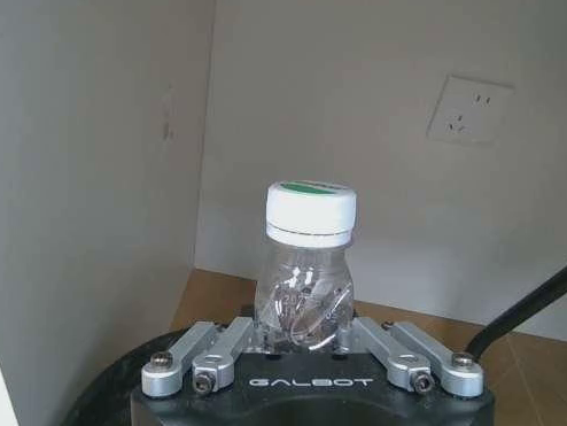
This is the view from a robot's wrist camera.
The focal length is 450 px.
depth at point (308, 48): 50.5 cm.
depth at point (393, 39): 49.7 cm.
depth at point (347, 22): 49.1 cm.
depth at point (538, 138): 54.6 cm.
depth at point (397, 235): 61.9 cm.
